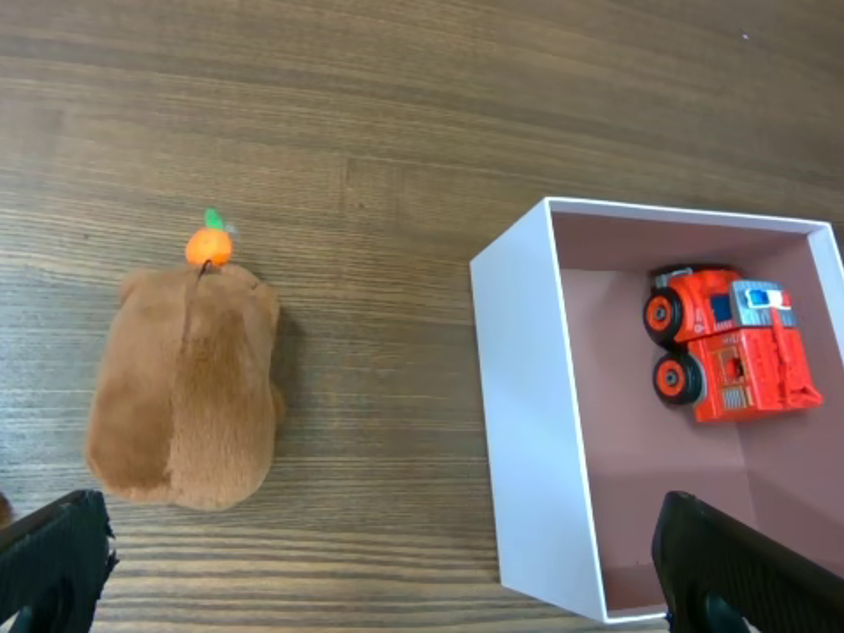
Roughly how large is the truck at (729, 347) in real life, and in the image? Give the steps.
Real size ≈ 9.5 cm
Edges: (714, 266), (744, 420)
Size in the image = √((744 − 714)² + (420 − 266)²) = 157 px
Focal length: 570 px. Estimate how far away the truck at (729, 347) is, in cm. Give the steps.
Distance from the camera = focal length × real size ÷ size in the image = 570 × 9.5 ÷ 157 = 34.5 cm
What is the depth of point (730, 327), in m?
0.329
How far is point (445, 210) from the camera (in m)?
0.368
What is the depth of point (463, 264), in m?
0.361
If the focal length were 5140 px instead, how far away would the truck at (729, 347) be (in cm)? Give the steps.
Distance from the camera = focal length × real size ÷ size in the image = 5140 × 9.5 ÷ 157 = 311.0 cm
